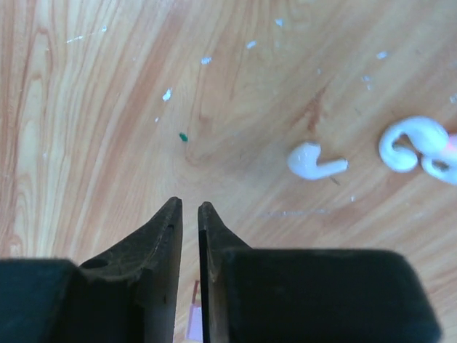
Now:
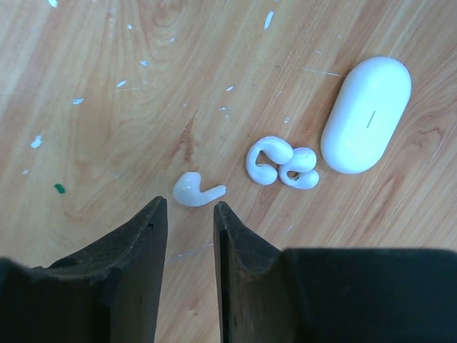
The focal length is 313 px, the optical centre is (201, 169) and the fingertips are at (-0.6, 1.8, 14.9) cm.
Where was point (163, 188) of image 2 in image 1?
[278, 152]
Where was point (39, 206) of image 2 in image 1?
[166, 148]
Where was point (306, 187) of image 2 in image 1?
[455, 181]
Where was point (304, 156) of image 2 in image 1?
out of view
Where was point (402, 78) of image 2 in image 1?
out of view
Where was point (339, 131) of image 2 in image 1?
out of view
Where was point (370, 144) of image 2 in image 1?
out of view
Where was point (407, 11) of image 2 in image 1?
out of view
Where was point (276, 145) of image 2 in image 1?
[424, 131]
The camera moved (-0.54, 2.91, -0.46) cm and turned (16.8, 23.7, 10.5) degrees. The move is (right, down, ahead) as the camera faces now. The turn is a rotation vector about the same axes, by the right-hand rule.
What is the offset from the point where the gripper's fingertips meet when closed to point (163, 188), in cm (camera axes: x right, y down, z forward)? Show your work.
In image 1: (278, 152)
Lens distortion: small
Corrected for the turn = (278, 152) rotated by (-16.8, -23.7, -10.5) degrees = (151, 244)
Parallax in y = 244 - 188 = 56 px
Pixels from centre = 244 - 169 = 75 px
Depth = (focal length * move down - pixels from centre * move ahead) / parallax = (313 * 2.91 - 75 * (-0.46)) / 56 = (910.83 - (-34.5)) / 56 = 945.33 / 56 = 16.9 cm
Right of the camera = (x - centre x) * depth / focal length = (163 - 201) * 16.9 / 313 = -2.1 cm
Down from the camera = (y - centre y) * depth / focal length = (188 - 169) * 16.9 / 313 = 1.0 cm
Offset = (right, down, depth) - fingertips = (-2.1, 1.0, 16.9) - (-0.6, 1.8, 14.9) = (-1.5, -0.8, 2.0) cm
Is that point where the fingertips would close? no
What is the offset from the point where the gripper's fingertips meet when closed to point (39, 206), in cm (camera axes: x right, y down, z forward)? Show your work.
In image 1: (166, 148)
Lens distortion: small
Corrected for the turn = (166, 148) rotated by (-16.8, -23.7, -10.5) degrees = (21, 268)
Parallax in y = 268 - 206 = 62 px
Pixels from centre = 268 - 169 = 99 px
Depth = (focal length * move down - pixels from centre * move ahead) / parallax = (313 * 2.91 - 99 * (-0.46)) / 62 = (910.83 - (-45.54)) / 62 = 956.37 / 62 = 15.4 cm
Right of the camera = (x - centre x) * depth / focal length = (39 - 201) * 15.4 / 313 = -8.0 cm
Down from the camera = (y - centre y) * depth / focal length = (206 - 169) * 15.4 / 313 = 1.8 cm
Offset = (right, down, depth) - fingertips = (-8.0, 1.8, 15.4) - (-0.6, 1.8, 14.9) = (-7.4, 0.0, 0.5) cm
Is that point where the fingertips would close? no
